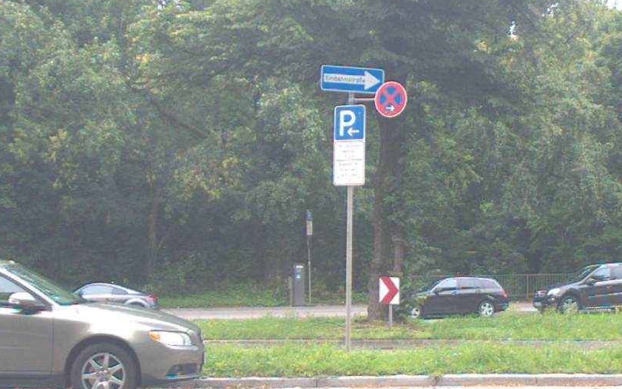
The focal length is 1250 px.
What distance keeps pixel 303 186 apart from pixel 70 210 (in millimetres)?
9471

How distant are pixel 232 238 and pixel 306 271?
11.7 ft

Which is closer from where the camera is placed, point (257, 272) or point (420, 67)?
point (420, 67)

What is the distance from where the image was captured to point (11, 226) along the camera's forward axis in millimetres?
51443

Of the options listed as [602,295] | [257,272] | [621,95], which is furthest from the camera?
[621,95]

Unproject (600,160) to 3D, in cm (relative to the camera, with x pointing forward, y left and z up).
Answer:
(5095, -1192, 136)

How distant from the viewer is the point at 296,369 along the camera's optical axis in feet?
49.0

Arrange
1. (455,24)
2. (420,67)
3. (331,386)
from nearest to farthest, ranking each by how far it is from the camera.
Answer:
(331,386), (420,67), (455,24)

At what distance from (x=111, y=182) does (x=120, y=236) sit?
2.50m

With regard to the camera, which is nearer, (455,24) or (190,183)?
(455,24)

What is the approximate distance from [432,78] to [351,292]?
27546 millimetres

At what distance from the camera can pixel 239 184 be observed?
153 ft

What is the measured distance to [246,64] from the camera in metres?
26.4

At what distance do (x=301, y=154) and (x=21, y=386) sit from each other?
32649 mm

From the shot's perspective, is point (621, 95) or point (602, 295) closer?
point (602, 295)

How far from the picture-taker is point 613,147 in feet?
179

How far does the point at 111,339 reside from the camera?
1275 cm

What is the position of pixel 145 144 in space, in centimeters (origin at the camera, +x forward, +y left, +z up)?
(4771, 624, 177)

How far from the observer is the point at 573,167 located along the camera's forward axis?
50.0 metres

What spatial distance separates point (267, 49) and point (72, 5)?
2624 cm

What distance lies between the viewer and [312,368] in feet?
49.1

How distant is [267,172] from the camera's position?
2094 inches

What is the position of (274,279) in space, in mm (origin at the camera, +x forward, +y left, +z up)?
(52253, 1515, -3369)
